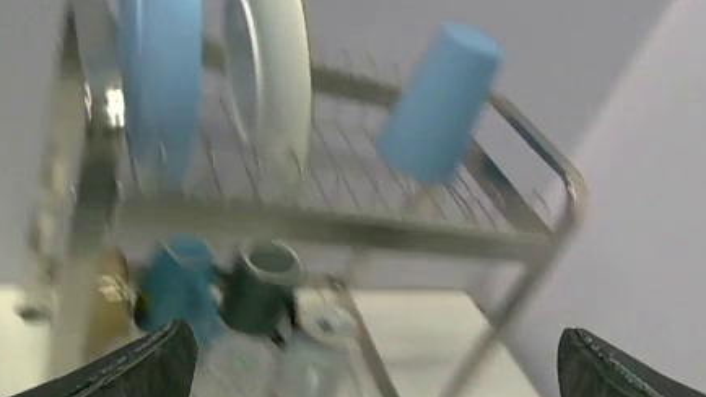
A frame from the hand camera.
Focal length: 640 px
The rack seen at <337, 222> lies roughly 29 centimetres from the fingertips.
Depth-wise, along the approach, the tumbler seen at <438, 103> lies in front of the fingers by 39 centimetres.
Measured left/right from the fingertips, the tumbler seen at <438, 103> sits 4 centimetres right.
